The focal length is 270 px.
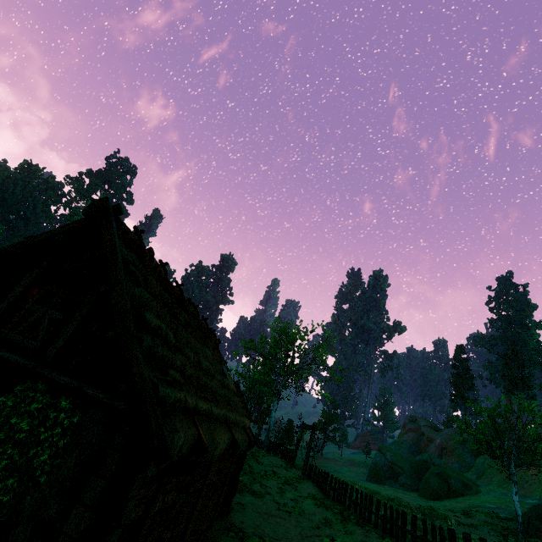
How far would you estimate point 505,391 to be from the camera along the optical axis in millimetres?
47781

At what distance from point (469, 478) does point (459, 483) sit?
398 cm

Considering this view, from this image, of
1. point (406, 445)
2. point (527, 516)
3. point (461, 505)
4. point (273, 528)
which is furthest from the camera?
point (406, 445)

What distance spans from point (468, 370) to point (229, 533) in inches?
2356

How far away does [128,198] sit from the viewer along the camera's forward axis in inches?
3093

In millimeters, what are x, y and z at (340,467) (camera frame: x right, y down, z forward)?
(12311, 34544, 47750)

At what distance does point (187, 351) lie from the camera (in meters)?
8.64

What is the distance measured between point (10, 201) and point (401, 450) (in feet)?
320

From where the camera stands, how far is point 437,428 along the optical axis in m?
50.8

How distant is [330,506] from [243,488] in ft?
17.2

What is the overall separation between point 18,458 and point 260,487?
1822 cm

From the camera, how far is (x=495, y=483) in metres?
33.7

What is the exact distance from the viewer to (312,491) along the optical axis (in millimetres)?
18750

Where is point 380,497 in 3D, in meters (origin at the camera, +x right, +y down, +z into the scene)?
(9.91, 20.47, 24.48)

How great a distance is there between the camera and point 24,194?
64750 mm

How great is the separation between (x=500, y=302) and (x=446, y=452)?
45.5 meters

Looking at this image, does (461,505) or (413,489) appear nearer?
(461,505)

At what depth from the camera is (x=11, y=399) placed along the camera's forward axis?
5.19 m

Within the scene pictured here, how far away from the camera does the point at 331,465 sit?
48.2 metres

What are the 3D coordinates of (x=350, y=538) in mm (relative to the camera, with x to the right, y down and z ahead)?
(3703, 12494, 12672)

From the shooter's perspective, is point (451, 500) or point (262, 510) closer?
point (262, 510)

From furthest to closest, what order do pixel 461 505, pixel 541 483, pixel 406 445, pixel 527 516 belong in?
pixel 406 445 → pixel 541 483 → pixel 461 505 → pixel 527 516
